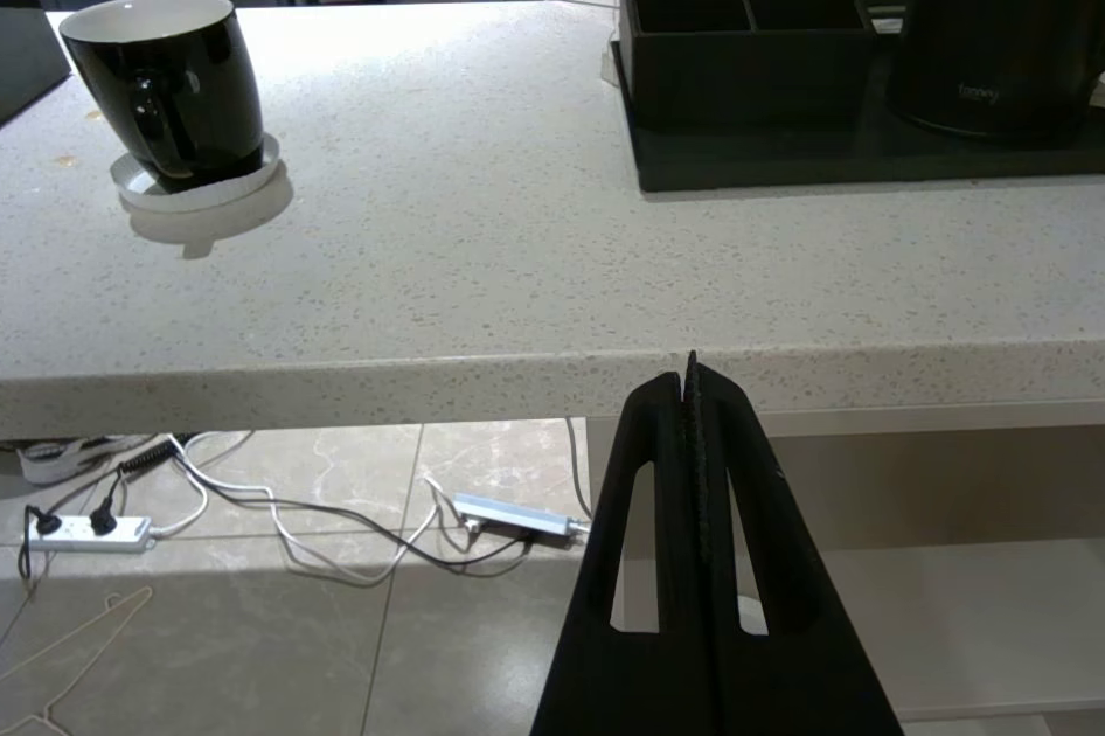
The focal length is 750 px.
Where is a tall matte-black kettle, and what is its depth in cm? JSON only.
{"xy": [1001, 60], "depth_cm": 47.9}
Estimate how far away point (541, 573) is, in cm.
130.9
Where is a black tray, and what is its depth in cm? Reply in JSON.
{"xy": [700, 159], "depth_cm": 47.5}
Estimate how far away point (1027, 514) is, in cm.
79.3
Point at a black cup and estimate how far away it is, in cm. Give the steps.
Location: (160, 56)
Edges: (100, 110), (250, 65)
Apparent size = √((250 − 100)² + (110 − 65)²) = 157 px
True size ≈ 8.3 cm
Distance from the camera = focal length × true size ÷ apparent size = 750 × 8.3 ÷ 157 = 39.6 cm
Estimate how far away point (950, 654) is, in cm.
68.5
